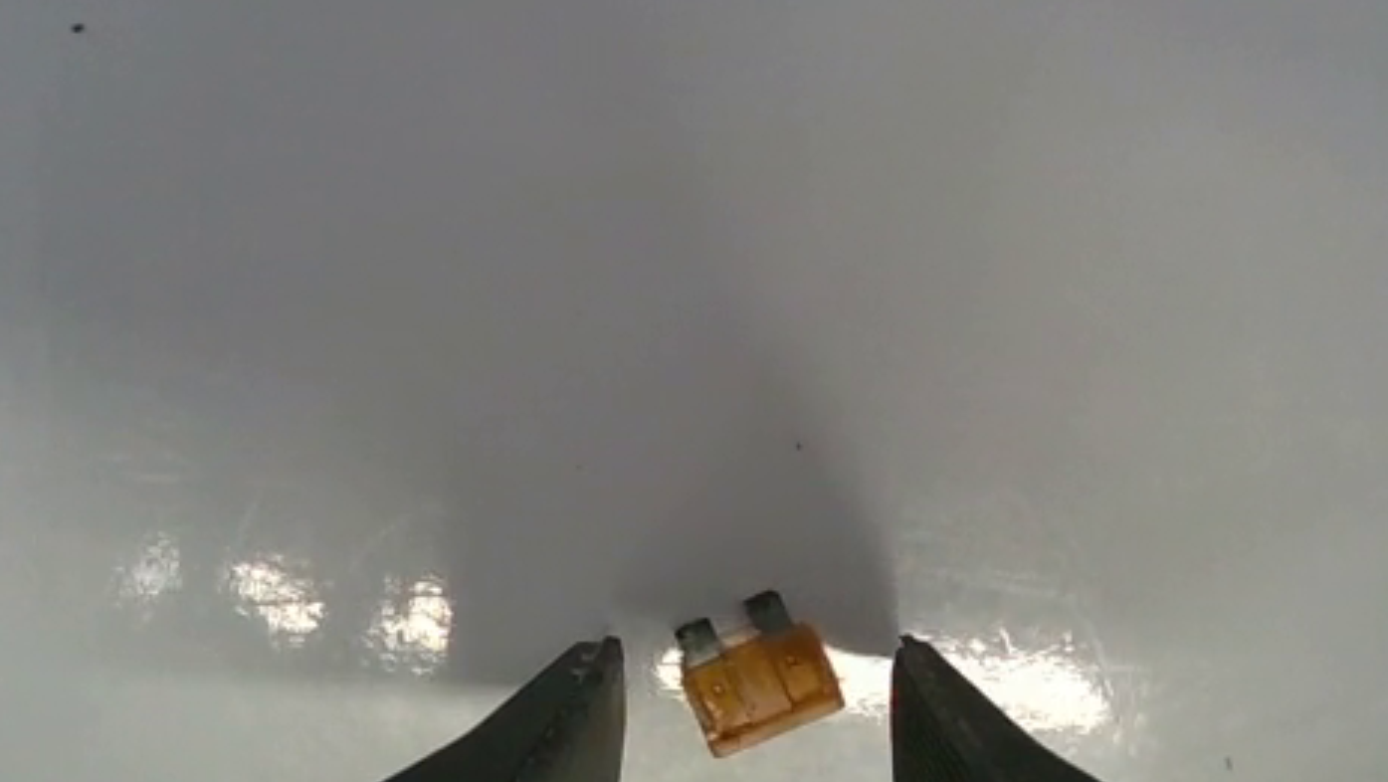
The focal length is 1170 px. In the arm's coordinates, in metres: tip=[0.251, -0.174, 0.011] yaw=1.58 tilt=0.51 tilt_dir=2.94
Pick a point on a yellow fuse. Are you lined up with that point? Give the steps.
Yellow fuse: pixel (759, 682)
Where the gripper would land: (705, 643)
Offset right in the picture ≈ 0.007 m
Offset up in the picture ≈ -0.005 m
Picture right, in the arm's axes = (cos(yaw), sin(yaw)) = (cos(1.58), sin(1.58)) = (-0.009, 1.000)
Picture up, in the arm's axes = (-sin(yaw), cos(yaw)) = (-1.000, -0.009)
Move = offset right * picture right + offset up * picture up = 0.007 * (-0.009, 1.000) + (-0.005) * (-1.000, -0.009) = (0.005, 0.007) m
Goal = tip + move = (0.251, -0.174) + (0.005, 0.007) = (0.256, -0.167) m
Distance to move = sqrt(0.005^2 + 0.007^2) = 0.009 m
Lined up (within 0.02 m)? 0.009 < 0.02, so yes
